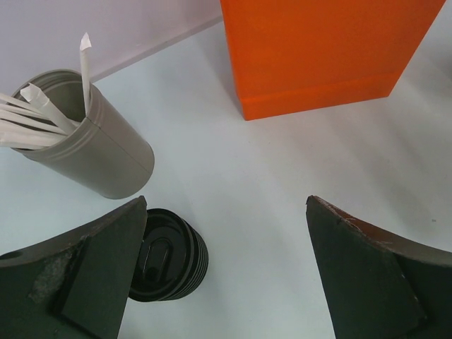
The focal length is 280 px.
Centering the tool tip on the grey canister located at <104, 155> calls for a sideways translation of 13.8 cm left.
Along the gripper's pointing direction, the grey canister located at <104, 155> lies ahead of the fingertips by 13.0 cm.
